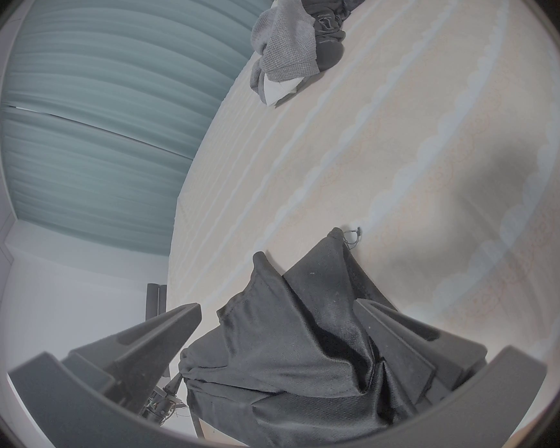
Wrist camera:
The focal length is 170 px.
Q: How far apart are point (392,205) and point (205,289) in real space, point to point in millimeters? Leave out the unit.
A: 392
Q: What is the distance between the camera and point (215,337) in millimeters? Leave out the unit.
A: 247
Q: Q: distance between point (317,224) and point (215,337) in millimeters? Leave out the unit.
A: 262
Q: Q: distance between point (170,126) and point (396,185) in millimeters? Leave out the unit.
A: 1573
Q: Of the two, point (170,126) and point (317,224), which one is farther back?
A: point (170,126)
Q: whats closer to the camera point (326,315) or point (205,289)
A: point (326,315)
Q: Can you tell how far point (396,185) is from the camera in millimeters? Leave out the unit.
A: 111
